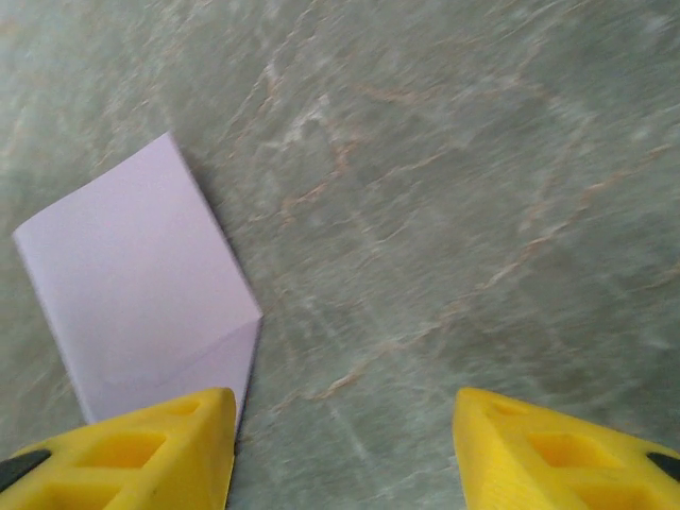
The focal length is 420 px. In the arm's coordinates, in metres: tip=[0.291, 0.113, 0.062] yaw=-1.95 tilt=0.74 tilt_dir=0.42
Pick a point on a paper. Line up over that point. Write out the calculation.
Paper: at (147, 302)
Spot straight below the gripper: (428, 365)
Offset right in the image ≈ -0.120 m
Offset up in the image ≈ 0.017 m
Image right, in the arm's axes = (cos(yaw), sin(yaw)) = (cos(-1.95), sin(-1.95)) = (-0.370, -0.929)
Image up, in the arm's axes = (-sin(yaw), cos(yaw)) = (0.929, -0.370)
Move = offset right × image right + offset up × image up = -0.120 × (-0.370, -0.929) + 0.017 × (0.929, -0.370) = (0.060, 0.105) m
New position = tip + move = (0.291, 0.113) + (0.060, 0.105) = (0.351, 0.218) m
Distance to move = √(0.060² + 0.105²) = 0.121 m
Lined up to begin with (within 0.02 m)? 0.121 ≥ 0.02, so no
